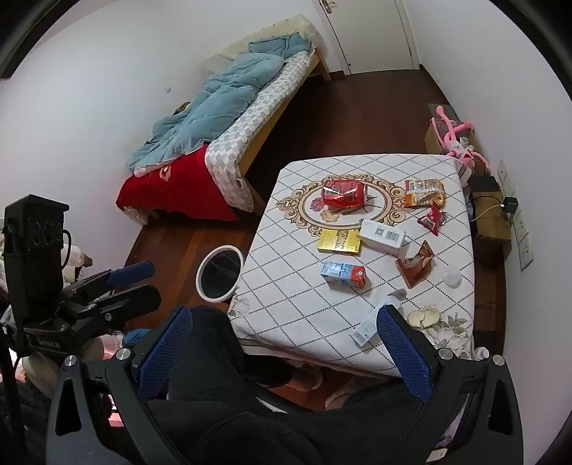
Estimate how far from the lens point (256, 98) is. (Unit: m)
About 1.17 m

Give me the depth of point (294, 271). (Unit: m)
About 0.52 m

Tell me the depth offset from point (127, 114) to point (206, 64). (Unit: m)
About 0.55 m

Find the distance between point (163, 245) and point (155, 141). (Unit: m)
About 0.92 m

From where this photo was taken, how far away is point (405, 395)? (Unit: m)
About 0.28 m

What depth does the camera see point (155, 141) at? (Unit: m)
About 1.54 m

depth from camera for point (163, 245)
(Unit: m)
About 1.63 m

